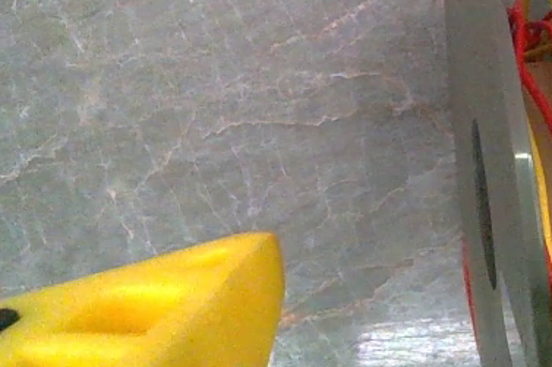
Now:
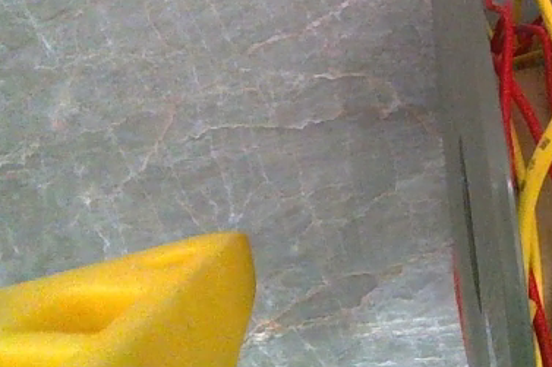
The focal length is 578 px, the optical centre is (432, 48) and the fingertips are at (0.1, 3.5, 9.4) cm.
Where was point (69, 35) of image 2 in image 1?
[99, 35]
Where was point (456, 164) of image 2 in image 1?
[468, 158]
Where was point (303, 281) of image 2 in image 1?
[319, 273]
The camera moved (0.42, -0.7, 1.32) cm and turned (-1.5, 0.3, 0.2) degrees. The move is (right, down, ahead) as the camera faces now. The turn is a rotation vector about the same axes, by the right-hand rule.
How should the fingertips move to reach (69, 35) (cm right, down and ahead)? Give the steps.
In image 1: (99, 35)
Lens distortion: small
With the camera's turn undone = (99, 35) rotated by (1.5, -0.3, -0.2) degrees = (95, 21)
Parallax in x = 95 - 69 = 26 px
Pixels from centre = 95 - 432 = -337 px
Depth = (focal length · move right - pixels from centre · move ahead) / parallax = (578 · 0.42 - (-337) · 1.32) / 26 = (242.76 - (-444.84)) / 26 = 687.6 / 26 = 26.4 cm
Right of the camera ≈ -16.7 cm
Down from the camera ≈ -0.6 cm
From the fingertips = (right, down, depth) - fingertips = (-16.7, -0.6, 26.4) - (0.1, 3.5, 9.4) = (-16.8, -4.1, 17.0) cm
Between the fingers? no
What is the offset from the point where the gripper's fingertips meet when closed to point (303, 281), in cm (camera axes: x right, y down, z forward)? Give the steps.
In image 1: (319, 273)
Lens distortion: small
With the camera's turn undone = (319, 273) rotated by (1.5, -0.3, -0.2) degrees = (318, 256)
Parallax in y = 256 - 281 = -25 px
Pixels from centre = 256 - 48 = 208 px
Depth = (focal length · move down - pixels from centre · move ahead) / parallax = (578 · (-0.7) - 208 · 1.32) / (-25) = (-404.6 - 274.56) / (-25) = -679.16 / (-25) = 27.2 cm
Right of the camera = (x - centre x) · depth / focal length = (303 - 432) · 27.2 / 578 = -6.1 cm
Down from the camera = (y - centre y) · depth / focal length = (281 - 48) · 27.2 / 578 = 11.0 cm
From the fingertips = (right, down, depth) - fingertips = (-6.1, 11.0, 27.2) - (0.1, 3.5, 9.4) = (-6.2, 7.5, 17.8) cm
Between the fingers? no
